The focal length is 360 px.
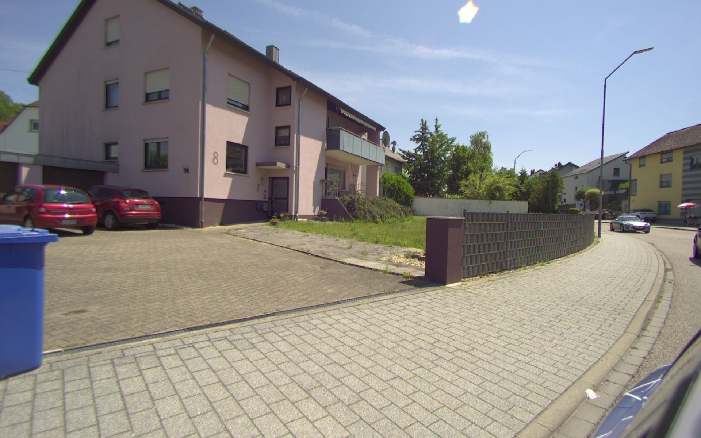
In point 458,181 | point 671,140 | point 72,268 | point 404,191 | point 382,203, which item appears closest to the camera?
point 72,268

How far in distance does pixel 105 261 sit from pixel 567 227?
12.1 meters

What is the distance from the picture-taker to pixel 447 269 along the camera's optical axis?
633 centimetres

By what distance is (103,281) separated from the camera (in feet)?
18.4

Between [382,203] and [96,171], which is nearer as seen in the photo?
[96,171]

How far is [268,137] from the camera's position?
18.3 meters

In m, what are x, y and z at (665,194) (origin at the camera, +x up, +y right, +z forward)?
(2.14, 35.49, 40.20)

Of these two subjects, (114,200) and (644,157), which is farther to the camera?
(644,157)

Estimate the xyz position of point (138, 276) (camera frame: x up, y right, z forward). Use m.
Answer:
(-1.00, -3.45, 6.04)

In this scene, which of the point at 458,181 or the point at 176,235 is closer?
the point at 176,235

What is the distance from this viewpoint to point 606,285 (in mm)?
6782

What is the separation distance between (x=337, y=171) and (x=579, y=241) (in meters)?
15.8

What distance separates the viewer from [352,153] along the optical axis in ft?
70.2

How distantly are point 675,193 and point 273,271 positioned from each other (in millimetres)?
48632

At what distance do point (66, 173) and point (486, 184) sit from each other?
27.6 m

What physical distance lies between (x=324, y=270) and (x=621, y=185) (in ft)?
234

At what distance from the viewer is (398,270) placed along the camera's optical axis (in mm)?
7209

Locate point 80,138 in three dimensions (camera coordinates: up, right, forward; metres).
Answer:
(3.73, -13.40, 18.27)

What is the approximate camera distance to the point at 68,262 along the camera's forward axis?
22.7ft

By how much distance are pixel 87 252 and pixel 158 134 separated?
884 centimetres

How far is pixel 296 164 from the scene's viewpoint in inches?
703

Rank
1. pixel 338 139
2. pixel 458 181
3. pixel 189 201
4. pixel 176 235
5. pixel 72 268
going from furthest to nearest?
pixel 458 181 → pixel 338 139 → pixel 189 201 → pixel 176 235 → pixel 72 268

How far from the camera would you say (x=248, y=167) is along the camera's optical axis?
56.1 feet
